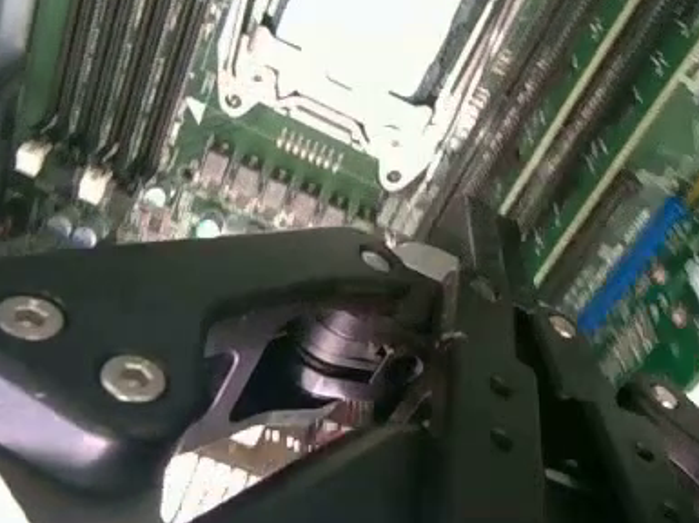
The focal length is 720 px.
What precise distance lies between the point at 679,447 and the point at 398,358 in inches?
1.89

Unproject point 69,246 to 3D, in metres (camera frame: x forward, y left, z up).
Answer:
(0.273, 0.101, 0.005)

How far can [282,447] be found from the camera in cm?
28.1

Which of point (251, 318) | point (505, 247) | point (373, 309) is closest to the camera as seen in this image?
point (251, 318)

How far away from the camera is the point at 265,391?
0.356 ft

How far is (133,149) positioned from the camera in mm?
246

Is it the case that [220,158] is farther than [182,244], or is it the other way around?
[220,158]

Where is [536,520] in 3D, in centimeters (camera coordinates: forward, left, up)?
(7.3, -2.0, -2.7)

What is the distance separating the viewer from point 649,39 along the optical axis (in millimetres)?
201

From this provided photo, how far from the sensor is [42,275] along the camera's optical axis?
0.085 meters

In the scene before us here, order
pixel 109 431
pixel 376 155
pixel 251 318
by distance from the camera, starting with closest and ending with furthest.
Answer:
pixel 109 431
pixel 251 318
pixel 376 155

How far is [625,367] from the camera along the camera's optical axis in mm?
216

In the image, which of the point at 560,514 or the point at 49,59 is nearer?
the point at 560,514

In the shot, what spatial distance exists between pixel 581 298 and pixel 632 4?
0.104 m

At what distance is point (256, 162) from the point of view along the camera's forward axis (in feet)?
0.796

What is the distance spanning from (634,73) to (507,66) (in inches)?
1.48

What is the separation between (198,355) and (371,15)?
15.1 centimetres

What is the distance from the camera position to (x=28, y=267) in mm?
85

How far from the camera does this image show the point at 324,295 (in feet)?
0.358

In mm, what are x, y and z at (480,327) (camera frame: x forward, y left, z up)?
(112, -21, -10)

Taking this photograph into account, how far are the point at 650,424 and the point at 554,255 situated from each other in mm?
138

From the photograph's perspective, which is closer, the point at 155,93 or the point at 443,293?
the point at 443,293
